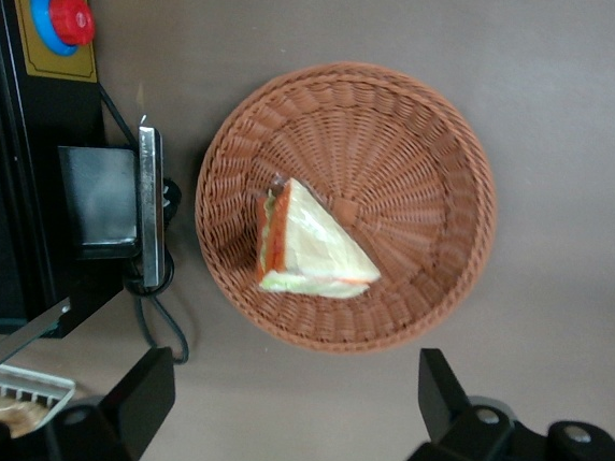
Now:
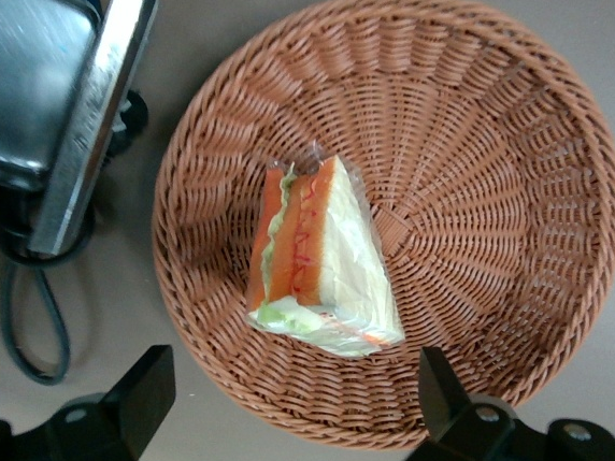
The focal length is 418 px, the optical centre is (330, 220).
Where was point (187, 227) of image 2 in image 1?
[222, 248]
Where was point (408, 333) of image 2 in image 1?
[385, 271]
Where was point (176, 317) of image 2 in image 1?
[234, 302]
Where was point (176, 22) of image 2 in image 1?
[176, 128]
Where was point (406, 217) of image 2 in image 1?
[353, 199]
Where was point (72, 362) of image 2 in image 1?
[190, 348]
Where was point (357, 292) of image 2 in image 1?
[319, 256]
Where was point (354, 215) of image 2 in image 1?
[308, 212]
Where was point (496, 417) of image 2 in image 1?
on the gripper
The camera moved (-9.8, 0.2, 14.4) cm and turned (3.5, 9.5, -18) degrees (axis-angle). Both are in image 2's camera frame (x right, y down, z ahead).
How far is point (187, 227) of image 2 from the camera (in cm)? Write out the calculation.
Match in image 1: (222, 248)
Lens distortion: small
With the camera's turn undone = (222, 248) rotated by (-3.5, -9.5, 18) degrees = (137, 228)
Parallax in x = 137 - 187 = -50 px
Pixels from centre = 137 - 330 = -193 px
Depth = (focal length * move right - pixels from centre * move ahead) / parallax = (418 * (-9.8) - (-193) * 14.4) / (-50) = (-4096.4 - (-2779.2)) / (-50) = -1317.2 / (-50) = 26.3 cm
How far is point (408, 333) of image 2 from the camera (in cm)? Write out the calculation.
Match in image 1: (385, 271)
Lens distortion: small
With the camera's turn undone = (385, 271) rotated by (-3.5, -9.5, 18) degrees = (294, 300)
Parallax in x = 294 - 408 = -114 px
Pixels from centre = 294 - 330 = -36 px
Depth = (focal length * move right - pixels from centre * move ahead) / parallax = (418 * (-9.8) - (-36) * 14.4) / (-114) = (-4096.4 - (-518.4)) / (-114) = -3578 / (-114) = 31.4 cm
